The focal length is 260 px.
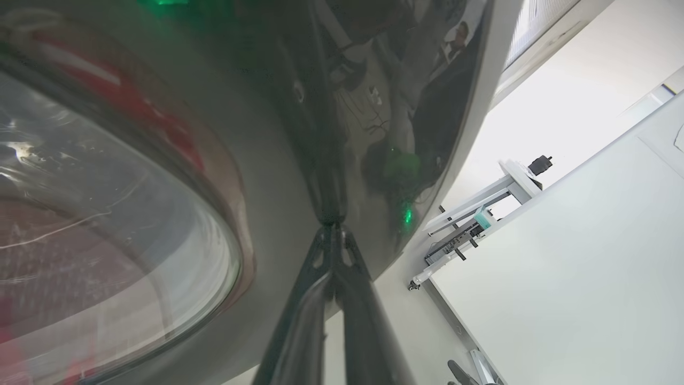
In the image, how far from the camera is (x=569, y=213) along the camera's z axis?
42.56 inches

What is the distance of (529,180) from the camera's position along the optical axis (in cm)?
122.7

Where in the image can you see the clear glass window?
[106, 213]

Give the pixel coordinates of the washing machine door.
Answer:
[298, 133]

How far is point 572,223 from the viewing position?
107.4 centimetres

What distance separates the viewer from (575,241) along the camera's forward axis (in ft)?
3.493

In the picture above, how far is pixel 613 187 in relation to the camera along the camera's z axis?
1.015 meters
